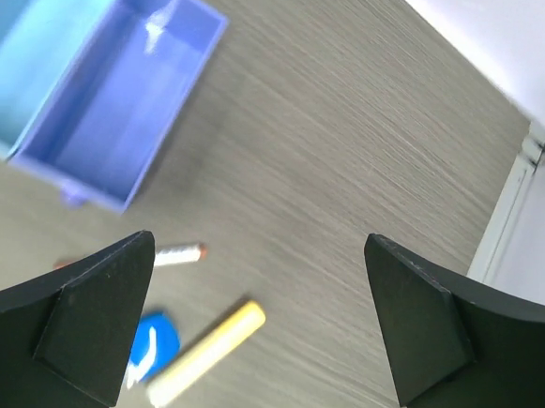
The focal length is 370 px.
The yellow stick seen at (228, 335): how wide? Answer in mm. 23 millimetres
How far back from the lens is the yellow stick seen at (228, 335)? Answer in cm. 32.1 centimetres
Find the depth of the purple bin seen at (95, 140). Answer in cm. 31.0 centimetres
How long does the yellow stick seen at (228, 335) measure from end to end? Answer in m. 0.118 metres
